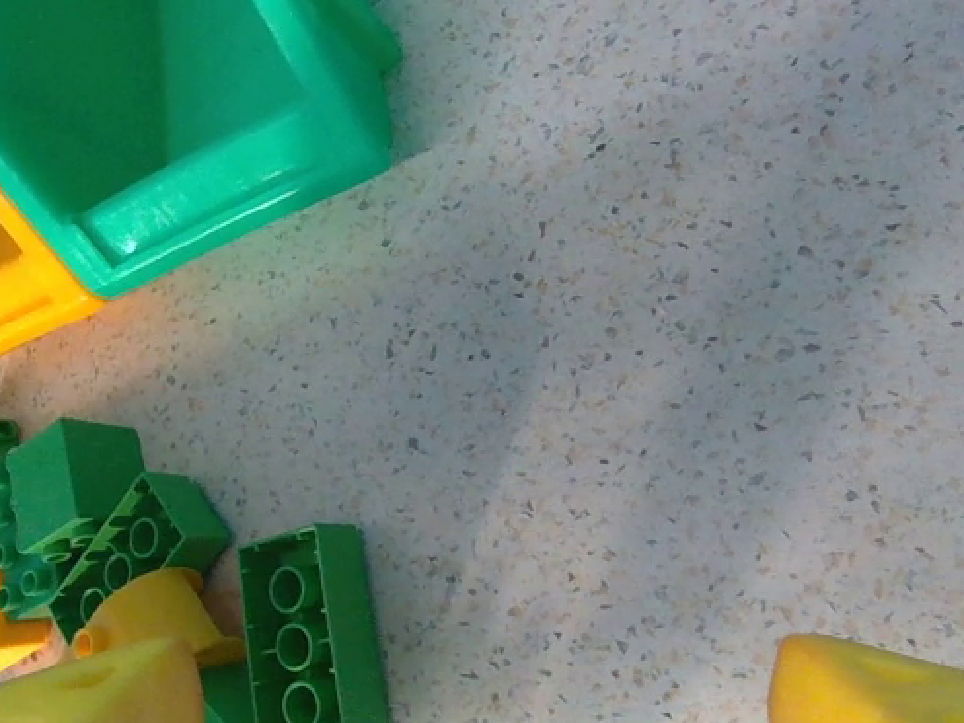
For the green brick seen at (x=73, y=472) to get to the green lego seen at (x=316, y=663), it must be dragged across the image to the right.
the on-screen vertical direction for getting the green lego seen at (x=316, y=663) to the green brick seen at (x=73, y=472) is up
